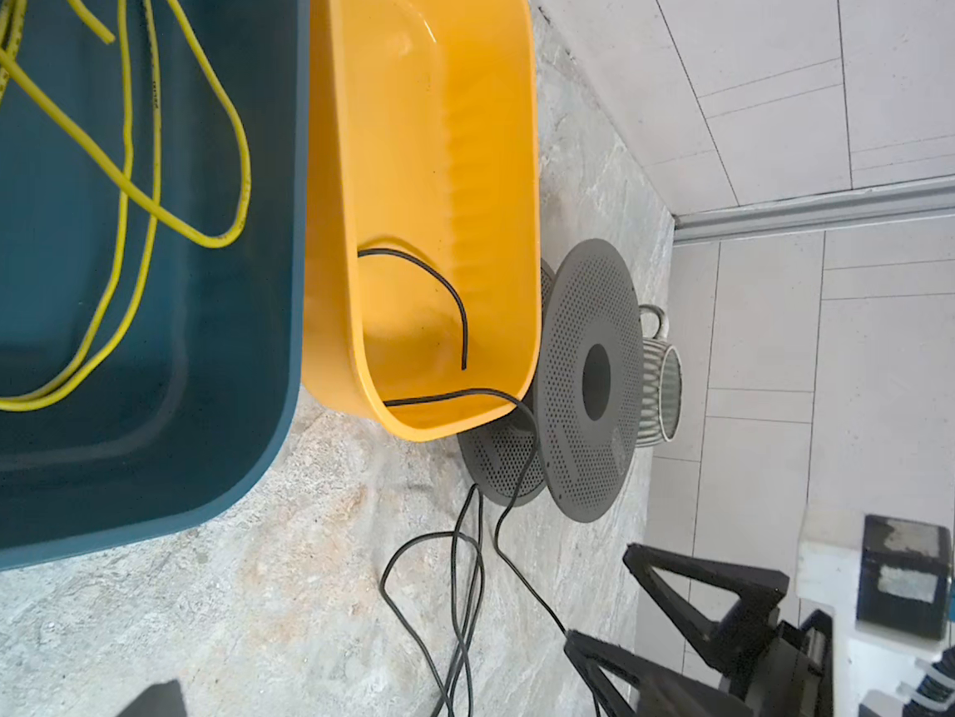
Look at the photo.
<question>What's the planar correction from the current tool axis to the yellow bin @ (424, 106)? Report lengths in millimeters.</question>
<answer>Right: 13 millimeters; up: 80 millimeters.</answer>
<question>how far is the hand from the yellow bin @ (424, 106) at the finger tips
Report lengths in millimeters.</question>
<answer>338 millimeters.</answer>
